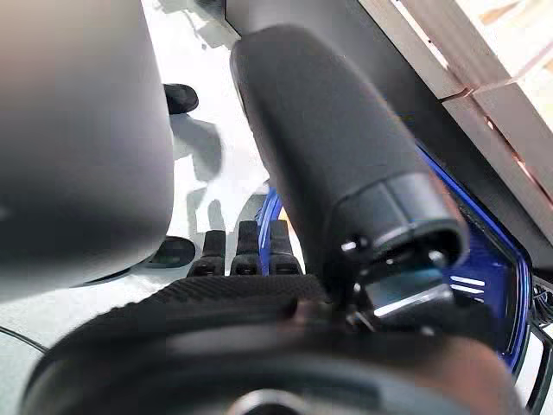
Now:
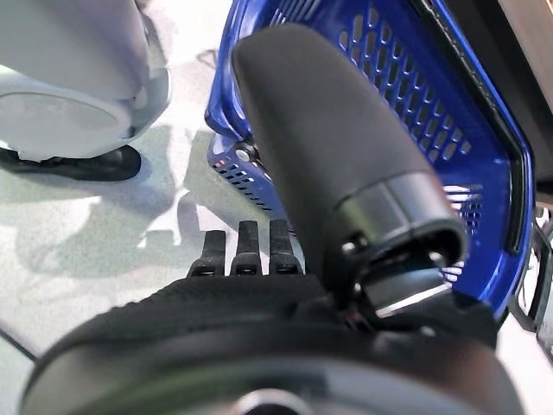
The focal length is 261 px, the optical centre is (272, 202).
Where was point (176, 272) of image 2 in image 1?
hidden
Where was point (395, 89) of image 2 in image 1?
hidden
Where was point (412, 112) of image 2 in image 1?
hidden
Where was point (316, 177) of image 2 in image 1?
on the gripper
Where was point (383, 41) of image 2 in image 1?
hidden
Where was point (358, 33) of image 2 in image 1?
hidden
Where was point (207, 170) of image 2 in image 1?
hidden
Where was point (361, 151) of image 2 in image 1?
on the gripper
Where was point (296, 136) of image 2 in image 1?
on the gripper
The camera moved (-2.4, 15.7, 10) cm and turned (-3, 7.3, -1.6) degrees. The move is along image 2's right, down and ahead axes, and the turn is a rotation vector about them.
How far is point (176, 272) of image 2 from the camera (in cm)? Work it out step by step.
In image 1: hidden, so can't triangulate
Estimated depth ≈ 47.4 cm
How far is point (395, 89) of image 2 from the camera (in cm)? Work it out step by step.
In image 1: hidden, so can't triangulate
Estimated depth ≈ 39.9 cm
